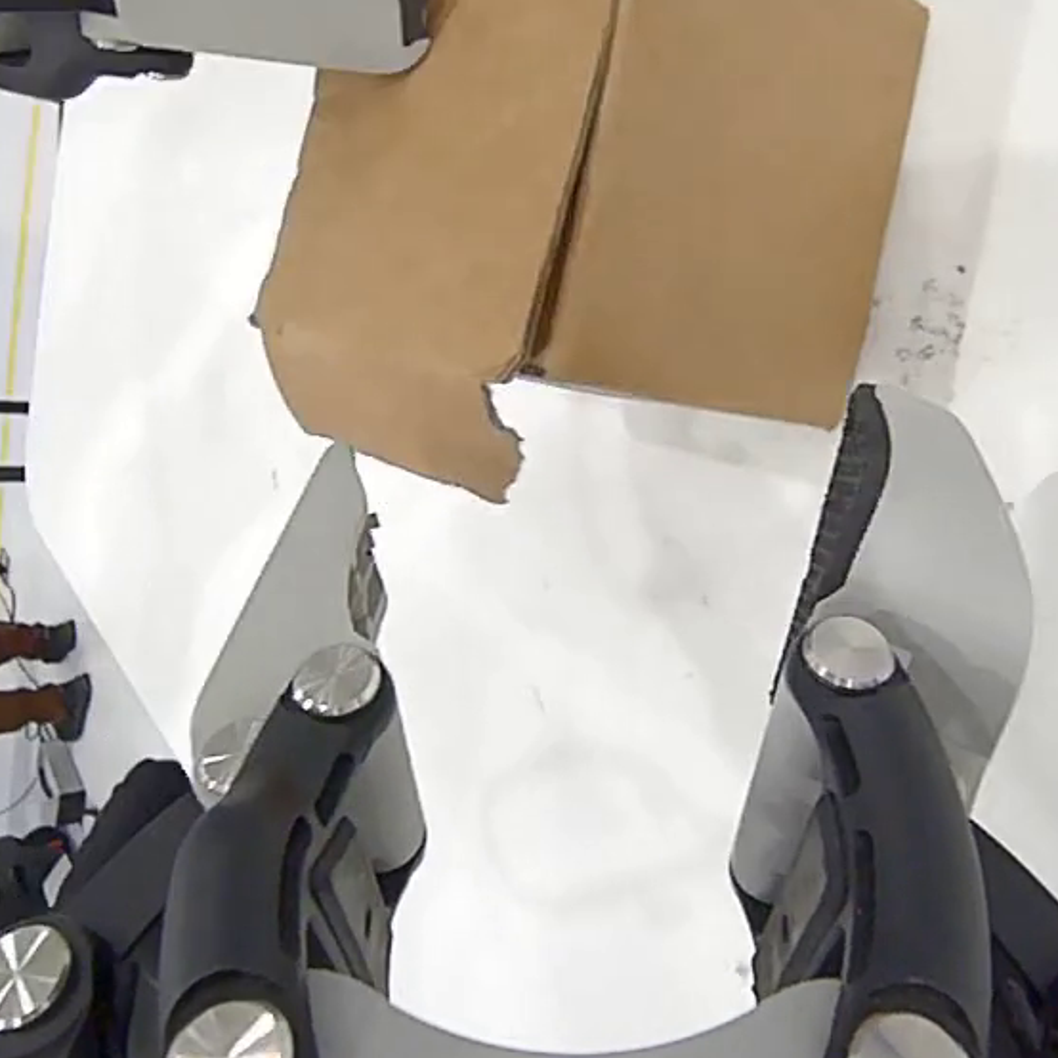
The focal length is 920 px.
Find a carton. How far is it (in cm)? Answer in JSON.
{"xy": [667, 113], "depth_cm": 13.0}
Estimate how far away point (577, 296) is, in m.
0.126
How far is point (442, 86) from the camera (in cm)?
14.5
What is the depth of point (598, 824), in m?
0.229
